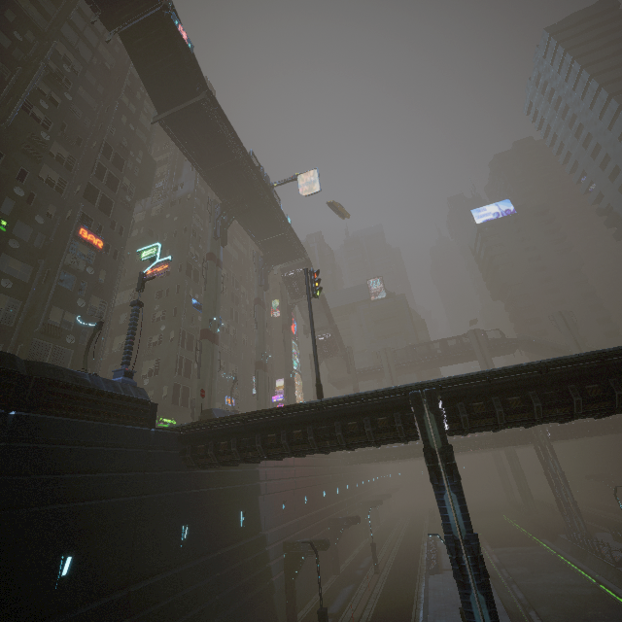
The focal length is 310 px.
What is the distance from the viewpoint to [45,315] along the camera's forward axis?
20.7 metres

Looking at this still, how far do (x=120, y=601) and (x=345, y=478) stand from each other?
3803 centimetres

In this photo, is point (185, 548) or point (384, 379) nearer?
point (185, 548)

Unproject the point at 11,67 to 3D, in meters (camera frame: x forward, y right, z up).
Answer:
(24.52, -23.63, 19.19)

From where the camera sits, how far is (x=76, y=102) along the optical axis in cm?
2973

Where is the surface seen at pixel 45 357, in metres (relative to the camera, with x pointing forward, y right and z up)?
(20.56, -17.57, -3.05)

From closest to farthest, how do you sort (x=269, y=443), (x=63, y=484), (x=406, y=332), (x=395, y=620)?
(x=63, y=484)
(x=269, y=443)
(x=395, y=620)
(x=406, y=332)

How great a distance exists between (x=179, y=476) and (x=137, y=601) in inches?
185

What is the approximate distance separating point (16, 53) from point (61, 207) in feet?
42.1

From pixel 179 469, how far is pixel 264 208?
29767 mm

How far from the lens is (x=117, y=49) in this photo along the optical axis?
3766 centimetres

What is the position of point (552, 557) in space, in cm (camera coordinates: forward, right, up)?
(3372, 2618, -2671)

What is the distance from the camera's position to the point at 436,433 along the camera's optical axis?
42.9 ft

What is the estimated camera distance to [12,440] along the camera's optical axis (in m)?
10.0

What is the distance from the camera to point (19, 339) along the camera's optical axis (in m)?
20.2

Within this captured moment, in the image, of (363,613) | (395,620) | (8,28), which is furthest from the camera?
(8,28)

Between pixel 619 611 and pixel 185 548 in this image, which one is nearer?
pixel 185 548

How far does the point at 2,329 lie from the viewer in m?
19.8

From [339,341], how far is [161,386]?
111 ft

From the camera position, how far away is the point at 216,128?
28719 millimetres

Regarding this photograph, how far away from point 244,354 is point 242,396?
664 centimetres

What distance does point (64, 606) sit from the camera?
405 inches

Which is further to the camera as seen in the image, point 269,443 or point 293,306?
point 293,306
